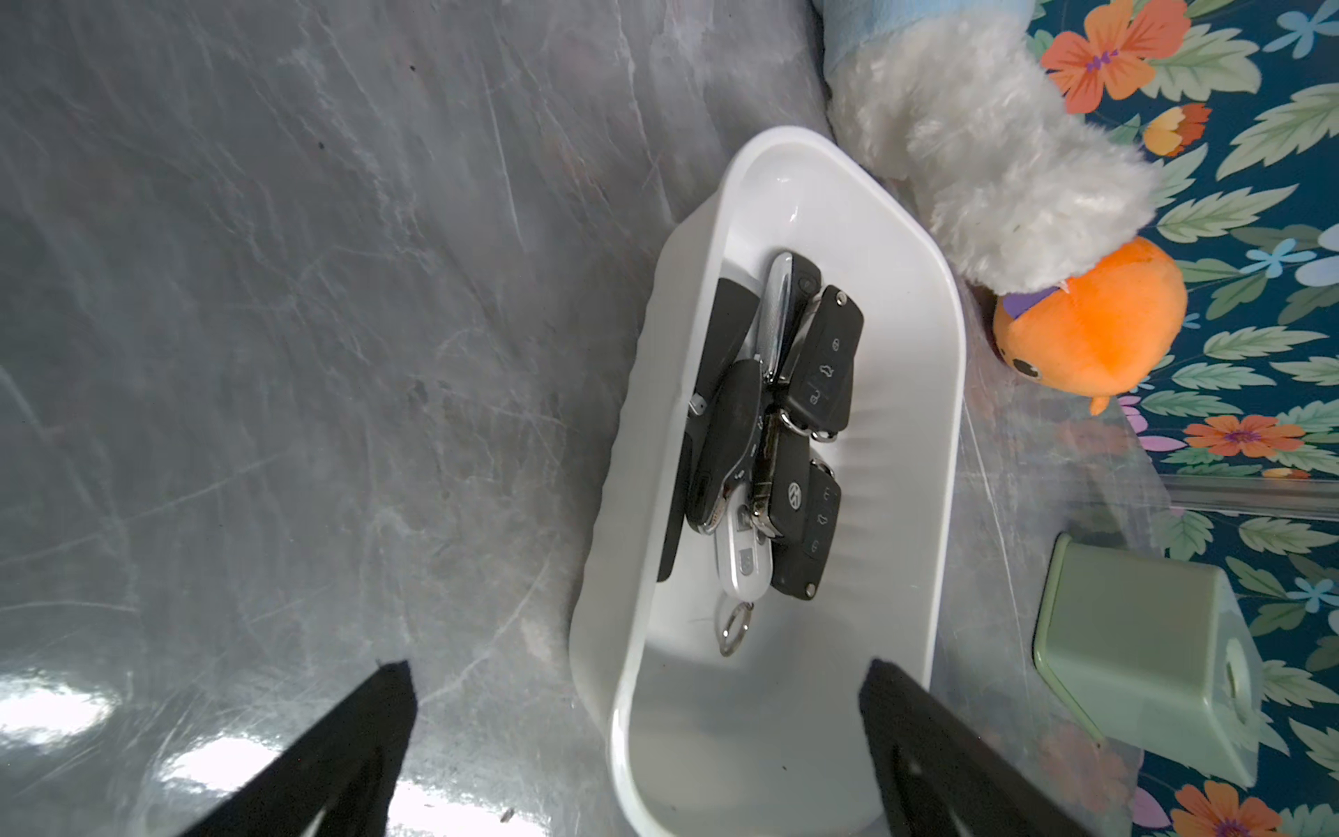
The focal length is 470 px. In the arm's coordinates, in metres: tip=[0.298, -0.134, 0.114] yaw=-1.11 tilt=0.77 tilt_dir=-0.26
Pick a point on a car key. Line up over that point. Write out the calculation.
Car key: pixel (797, 559)
Spot straight below the gripper: (506, 581)
Gap right in the picture ≈ 0.140 m
Gap up in the picture ≈ -0.004 m
Picture right, in the arm's axes = (cos(yaw), sin(yaw)) = (cos(-1.11), sin(-1.11)) = (0.445, -0.896)
Picture up, in the arm's axes = (-sin(yaw), cos(yaw)) = (0.896, 0.445)
Move = gap right * picture right + gap up * picture up = 0.140 * (0.445, -0.896) + (-0.004) * (0.896, 0.445) = (0.059, -0.127) m
Target = tip + move = (0.298, -0.134) + (0.059, -0.127) = (0.357, -0.261) m
Distance to move = sqrt(0.059^2 + (-0.127)^2) = 0.140 m
Lined up to begin with (within 0.02 m)? 0.140 >= 0.02, so no
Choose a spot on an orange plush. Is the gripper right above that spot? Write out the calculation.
Orange plush: pixel (1085, 335)
Spot straight below the gripper: (506, 581)
Gap right in the picture ≈ 0.365 m
Gap up in the picture ≈ 0.122 m
Picture right, in the arm's axes = (cos(yaw), sin(yaw)) = (cos(-1.11), sin(-1.11)) = (0.445, -0.896)
Picture up, in the arm's axes = (-sin(yaw), cos(yaw)) = (0.896, 0.445)
Move = gap right * picture right + gap up * picture up = 0.365 * (0.445, -0.896) + 0.122 * (0.896, 0.445) = (0.272, -0.273) m
Target = tip + move = (0.298, -0.134) + (0.272, -0.273) = (0.570, -0.407) m
Distance to move = sqrt(0.272^2 + (-0.273)^2) = 0.385 m
Lined up (within 0.02 m)? 0.385 >= 0.02, so no
